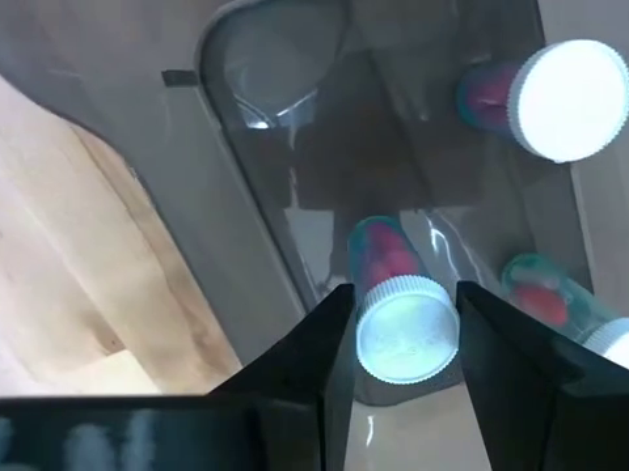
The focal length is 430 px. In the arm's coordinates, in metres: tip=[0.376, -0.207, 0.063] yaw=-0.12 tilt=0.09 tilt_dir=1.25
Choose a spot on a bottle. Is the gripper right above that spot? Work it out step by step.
Bottle: at (400, 321)
Where the gripper would land: (414, 305)
Error right in the picture: about -0.004 m
Error up in the picture: about 0.002 m
Picture right, in the arm's axes = (cos(yaw), sin(yaw)) = (cos(-0.12), sin(-0.12)) = (0.993, -0.120)
Picture up, in the arm's axes = (-sin(yaw), cos(yaw)) = (0.120, 0.993)
Move = error right * picture right + error up * picture up = -0.004 * (0.993, -0.120) + 0.002 * (0.120, 0.993) = (-0.004, 0.002) m
New position = tip + move = (0.376, -0.207) + (-0.004, 0.002) = (0.372, -0.205) m
Distance to move = sqrt((-0.004)^2 + 0.002^2) = 0.004 m
Lined up (within 0.02 m)? 0.004 < 0.02, so yes
